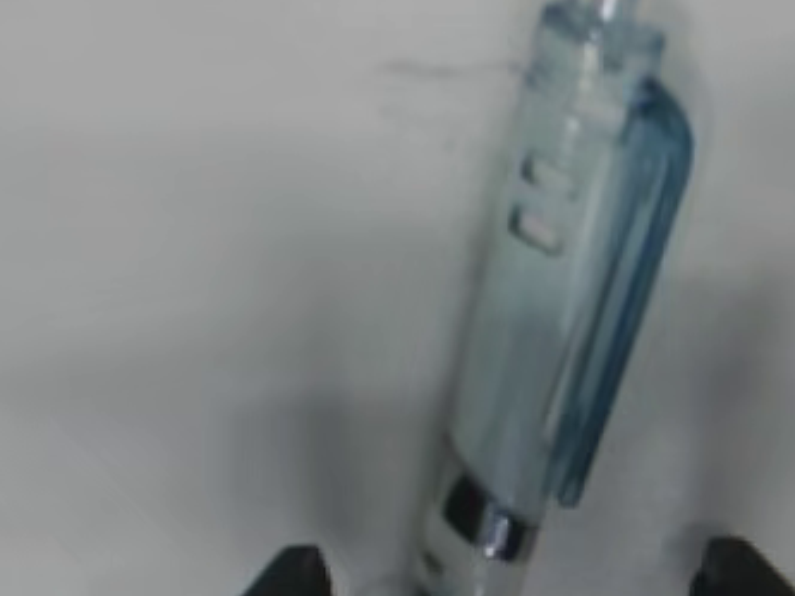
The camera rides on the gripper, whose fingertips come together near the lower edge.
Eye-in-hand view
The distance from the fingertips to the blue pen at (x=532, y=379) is 1.0 in.
